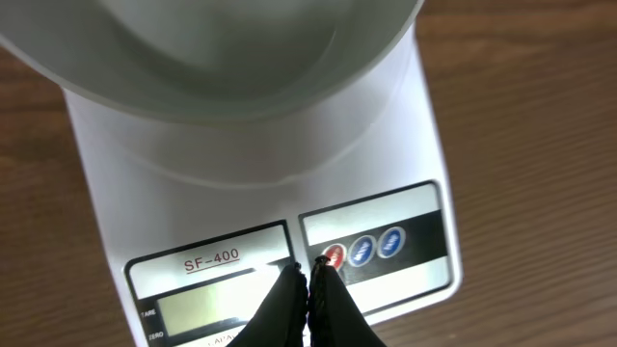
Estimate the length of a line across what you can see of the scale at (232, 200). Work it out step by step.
True size ≈ 15.2 cm
Edge pixels: (100, 228), (444, 166)
Size in the image = √((444 - 100)² + (228 - 166)²) = 350 px
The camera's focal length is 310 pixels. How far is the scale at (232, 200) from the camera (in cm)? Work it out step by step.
Depth = focal length × true size / size in the image = 310 × 15.2 / 350 = 13.5 cm
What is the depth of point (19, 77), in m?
0.14
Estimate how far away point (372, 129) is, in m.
0.14
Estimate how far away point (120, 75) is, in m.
0.09
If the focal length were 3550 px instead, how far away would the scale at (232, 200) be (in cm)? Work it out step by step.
Depth = focal length × true size / size in the image = 3550 × 15.2 / 350 = 154.2 cm
